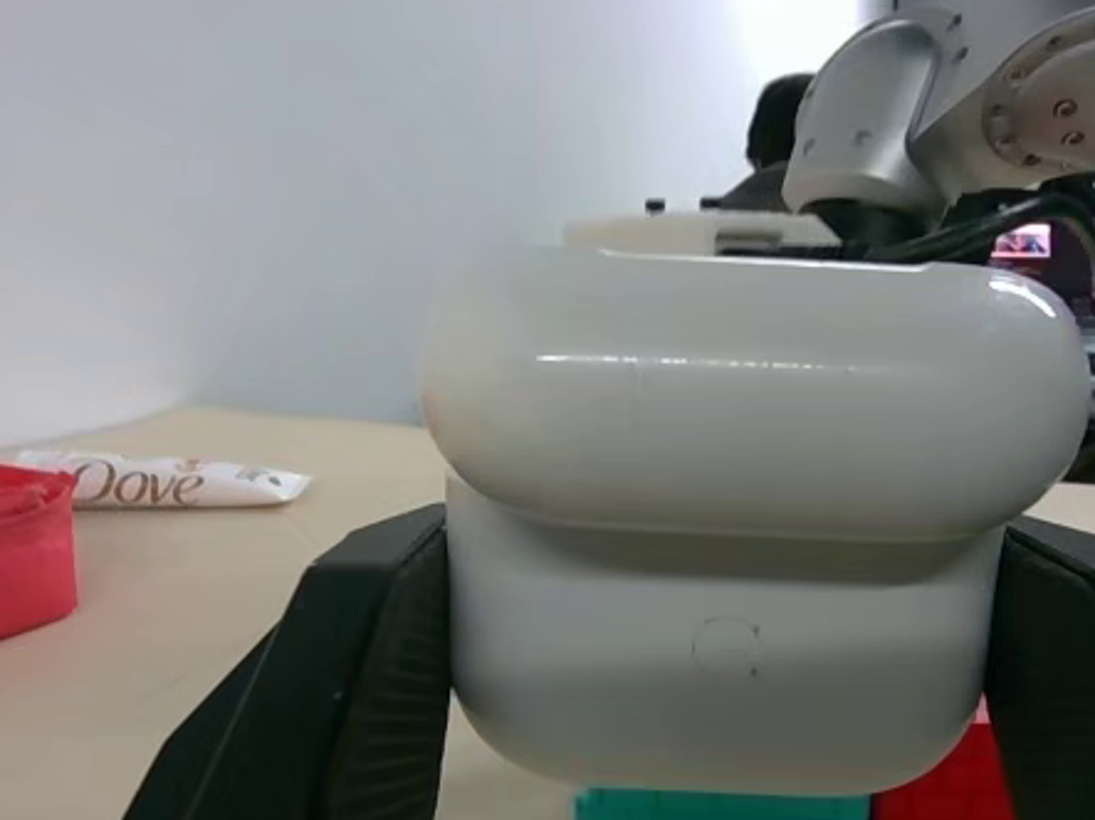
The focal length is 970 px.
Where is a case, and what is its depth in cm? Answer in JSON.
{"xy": [745, 524], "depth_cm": 7.8}
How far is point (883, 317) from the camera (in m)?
0.076
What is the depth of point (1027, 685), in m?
0.084
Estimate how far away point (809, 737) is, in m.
0.086
